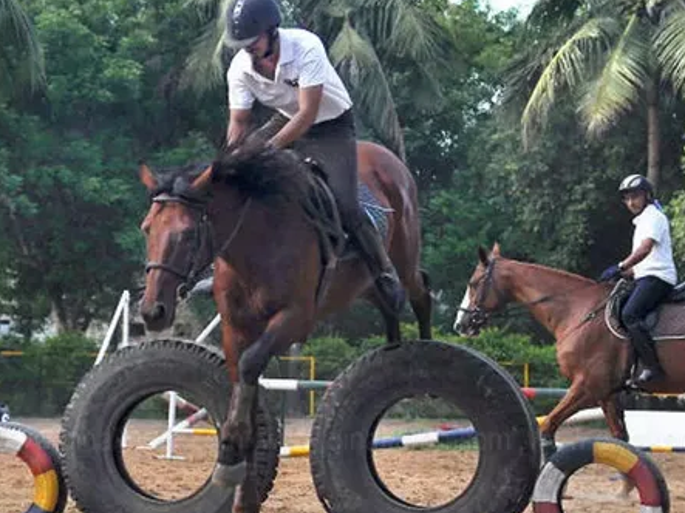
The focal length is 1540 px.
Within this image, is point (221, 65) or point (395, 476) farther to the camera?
point (221, 65)

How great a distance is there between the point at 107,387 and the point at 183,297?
1002 mm

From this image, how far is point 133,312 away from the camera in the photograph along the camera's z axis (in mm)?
27707

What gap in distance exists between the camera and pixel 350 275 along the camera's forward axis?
8231 mm

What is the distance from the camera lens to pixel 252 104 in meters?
8.32

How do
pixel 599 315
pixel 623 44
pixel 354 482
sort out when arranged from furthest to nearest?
pixel 623 44 > pixel 599 315 > pixel 354 482

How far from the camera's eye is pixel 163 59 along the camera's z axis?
32.4m

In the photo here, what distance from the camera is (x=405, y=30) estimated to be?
96.6 ft

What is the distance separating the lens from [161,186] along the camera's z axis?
299 inches

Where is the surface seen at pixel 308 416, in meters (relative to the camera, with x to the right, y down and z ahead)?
(-0.61, 2.85, 27.50)

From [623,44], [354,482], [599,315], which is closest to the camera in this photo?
[354,482]

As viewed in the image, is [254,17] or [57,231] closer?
[254,17]

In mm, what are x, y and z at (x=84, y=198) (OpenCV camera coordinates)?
(-5021, -1128, 30238)

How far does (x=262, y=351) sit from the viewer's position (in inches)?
296

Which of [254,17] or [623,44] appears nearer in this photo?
[254,17]

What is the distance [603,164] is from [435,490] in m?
18.5

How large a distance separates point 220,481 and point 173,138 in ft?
82.7

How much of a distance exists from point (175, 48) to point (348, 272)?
25.1 metres

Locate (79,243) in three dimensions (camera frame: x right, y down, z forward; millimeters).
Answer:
(-5300, -265, 31355)

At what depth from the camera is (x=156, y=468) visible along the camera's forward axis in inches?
584

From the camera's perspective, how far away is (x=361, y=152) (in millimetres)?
9092

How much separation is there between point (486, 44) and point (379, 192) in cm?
2806

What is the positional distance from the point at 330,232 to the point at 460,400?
42.7 inches
